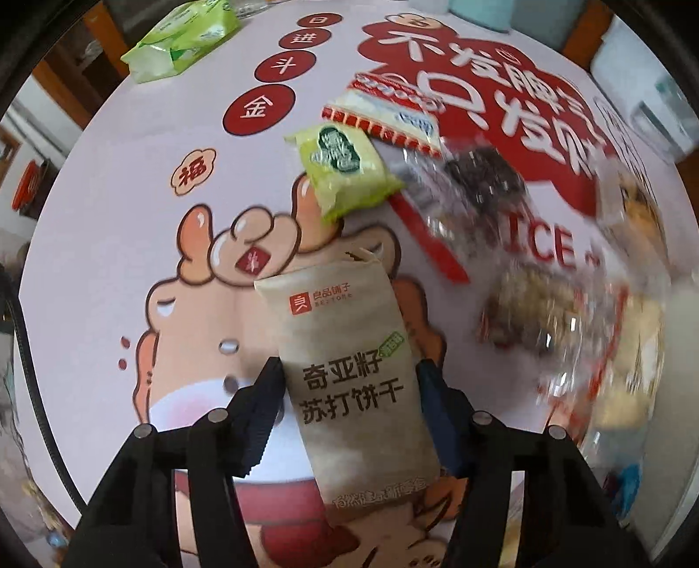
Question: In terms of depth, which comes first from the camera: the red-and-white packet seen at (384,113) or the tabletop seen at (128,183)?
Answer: red-and-white packet

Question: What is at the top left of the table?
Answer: A green and white plastic package

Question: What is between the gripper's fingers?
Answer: A beige packet with Chinese writing is between the gripper's fingers.

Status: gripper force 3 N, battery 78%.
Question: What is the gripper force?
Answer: 3 N

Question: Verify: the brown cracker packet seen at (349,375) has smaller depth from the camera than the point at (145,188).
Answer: yes

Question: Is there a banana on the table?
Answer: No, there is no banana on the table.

